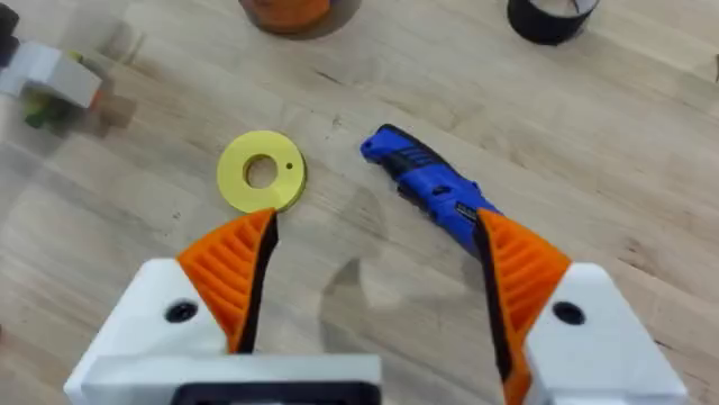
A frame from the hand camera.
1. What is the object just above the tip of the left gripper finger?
It is a flat yellow ring with a large hole in the middle and a small hole near one side.
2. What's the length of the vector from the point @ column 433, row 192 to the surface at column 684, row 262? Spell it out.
twenty-seven centimetres
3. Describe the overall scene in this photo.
A gripper with two white and orange fingers reaches over a light wooden surface. Several small objects are spread out on the surface, some of them cut off by the edges of the picture. Soft shadows fall across the wood.
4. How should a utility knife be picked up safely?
By the handle, with the blade retracted.
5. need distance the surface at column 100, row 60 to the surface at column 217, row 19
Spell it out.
fourteen centimetres
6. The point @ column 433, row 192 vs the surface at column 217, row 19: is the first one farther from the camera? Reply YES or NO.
NO
